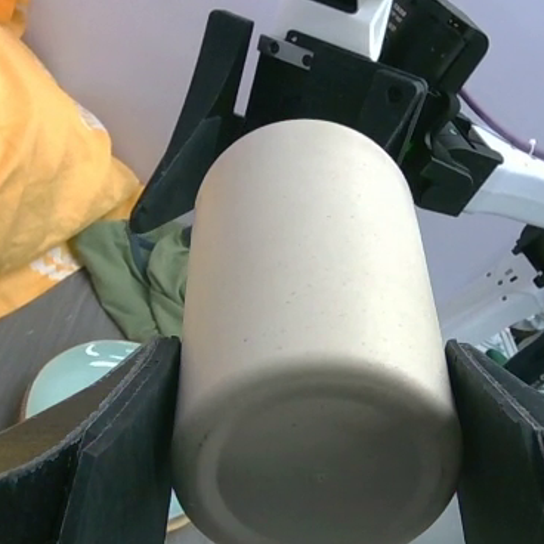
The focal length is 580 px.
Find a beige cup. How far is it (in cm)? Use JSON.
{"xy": [318, 441], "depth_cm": 11.5}
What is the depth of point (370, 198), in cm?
15.2
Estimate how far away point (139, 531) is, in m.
0.105
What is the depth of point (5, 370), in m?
0.540
